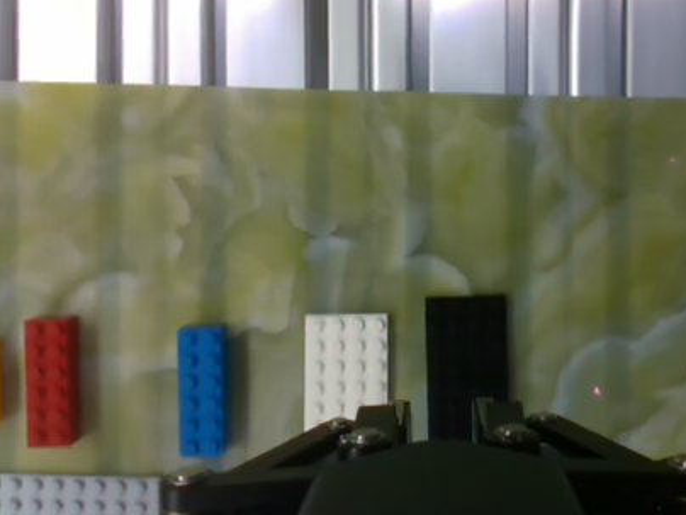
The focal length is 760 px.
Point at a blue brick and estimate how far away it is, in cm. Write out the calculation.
Position in the image: (201, 339)
Endpoints: (203, 327), (203, 456)
Span in pixels = 456 - 327 = 129 px
True span ≈ 4.9 cm
Distance from the camera = focal length · true span / span in pixels = 760 · 4.9 / 129 = 28.9 cm
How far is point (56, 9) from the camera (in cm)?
30.1
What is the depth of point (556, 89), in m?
0.308
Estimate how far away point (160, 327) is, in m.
0.299
